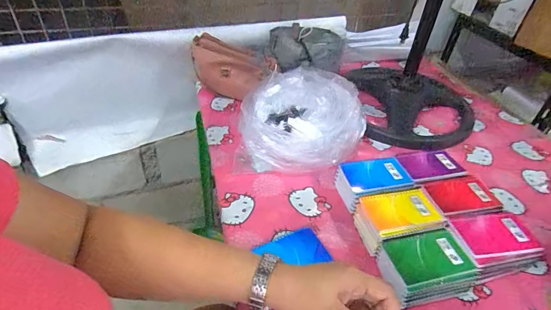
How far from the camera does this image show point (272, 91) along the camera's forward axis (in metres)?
0.807

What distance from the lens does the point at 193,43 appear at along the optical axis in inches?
35.66

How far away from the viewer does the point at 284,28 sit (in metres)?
0.998

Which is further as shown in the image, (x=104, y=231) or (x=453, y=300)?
(x=453, y=300)

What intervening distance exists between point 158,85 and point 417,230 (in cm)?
79.3

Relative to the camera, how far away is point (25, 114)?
3.128 feet

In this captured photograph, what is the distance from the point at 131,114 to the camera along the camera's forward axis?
1.055m

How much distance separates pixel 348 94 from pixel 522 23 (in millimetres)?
622

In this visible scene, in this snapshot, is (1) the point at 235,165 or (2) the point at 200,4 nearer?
(1) the point at 235,165

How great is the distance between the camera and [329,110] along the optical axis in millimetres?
796

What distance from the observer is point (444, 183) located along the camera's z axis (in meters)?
0.684

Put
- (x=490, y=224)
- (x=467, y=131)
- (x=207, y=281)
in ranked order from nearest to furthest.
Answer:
(x=207, y=281) < (x=490, y=224) < (x=467, y=131)

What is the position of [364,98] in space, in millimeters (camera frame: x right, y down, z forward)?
(261, -165, 1021)

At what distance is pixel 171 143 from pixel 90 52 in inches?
14.41

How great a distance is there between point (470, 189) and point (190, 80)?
2.492 feet

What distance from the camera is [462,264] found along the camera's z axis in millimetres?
549

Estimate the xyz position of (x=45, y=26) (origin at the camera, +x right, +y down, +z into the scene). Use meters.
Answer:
(-0.586, -0.328, 0.886)

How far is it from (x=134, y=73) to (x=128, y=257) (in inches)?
30.07

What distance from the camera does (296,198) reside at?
716 mm

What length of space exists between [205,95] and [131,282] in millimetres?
744

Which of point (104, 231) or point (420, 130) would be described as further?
point (420, 130)

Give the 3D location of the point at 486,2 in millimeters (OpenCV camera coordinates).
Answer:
(677, -487, 1112)

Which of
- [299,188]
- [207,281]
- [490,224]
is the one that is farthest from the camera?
[299,188]
